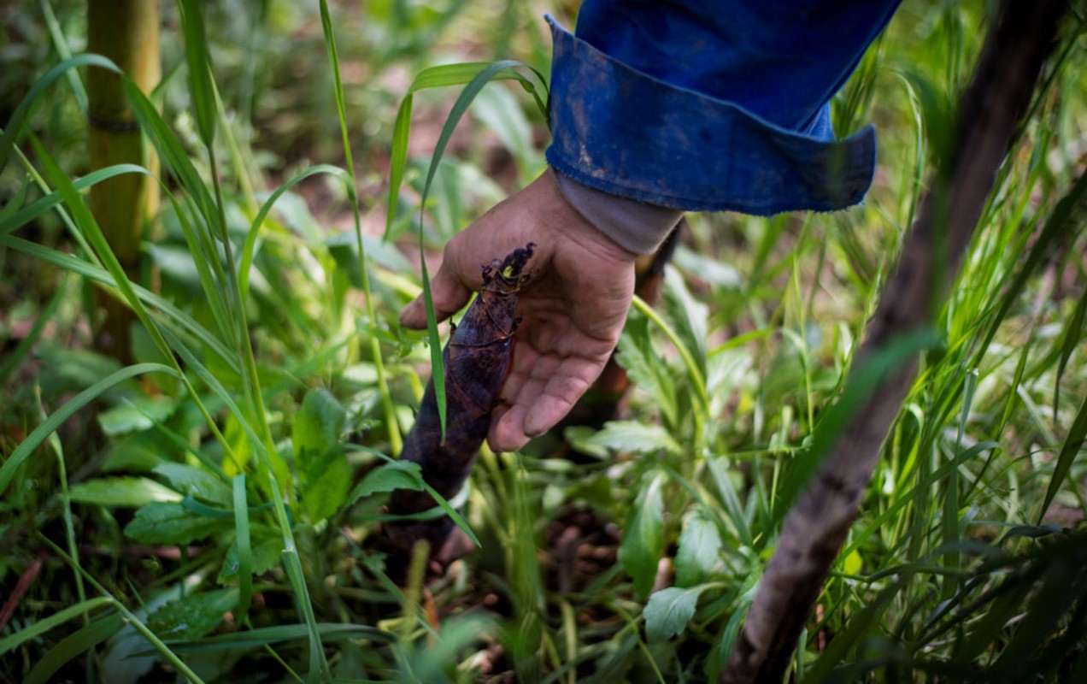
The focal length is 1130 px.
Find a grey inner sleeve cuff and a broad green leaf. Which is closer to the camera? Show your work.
Grey inner sleeve cuff: at (620, 215), depth ~ 56.1 cm
Broad green leaf: at (644, 536), depth ~ 64.1 cm
Comparison: 56.1 < 64.1
Closer: grey inner sleeve cuff
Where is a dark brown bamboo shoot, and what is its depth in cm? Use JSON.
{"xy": [463, 406], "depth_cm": 60.4}
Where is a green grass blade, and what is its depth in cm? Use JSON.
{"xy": [282, 636], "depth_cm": 57.3}
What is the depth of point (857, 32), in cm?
53.3
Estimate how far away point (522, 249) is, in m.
0.568
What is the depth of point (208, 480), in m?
0.606
